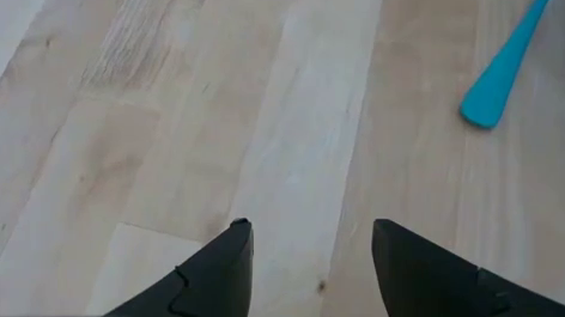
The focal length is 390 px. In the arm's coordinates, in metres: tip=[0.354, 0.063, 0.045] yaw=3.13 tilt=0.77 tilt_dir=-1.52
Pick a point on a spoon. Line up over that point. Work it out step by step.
Spoon: pixel (486, 97)
Where the gripper would land: (314, 269)
Gap right in the image ~ 0.081 m
Gap up in the image ~ 0.075 m
Image right, in the arm's axes = (cos(yaw), sin(yaw)) = (cos(3.13), sin(3.13)) = (-1.000, 0.012)
Image up, in the arm's axes = (-sin(yaw), cos(yaw)) = (-0.012, -1.000)
Move = gap right * image right + gap up * image up = 0.081 * (-1.000, 0.012) + 0.075 * (-0.012, -1.000) = (-0.082, -0.074) m
Goal = tip + move = (0.354, 0.063) + (-0.082, -0.074) = (0.272, -0.011) m
Length of the move = sqrt((-0.082)**2 + (-0.074)**2) = 0.110 m
Lined up to begin with (within 0.02 m)? 0.110 >= 0.02, so no
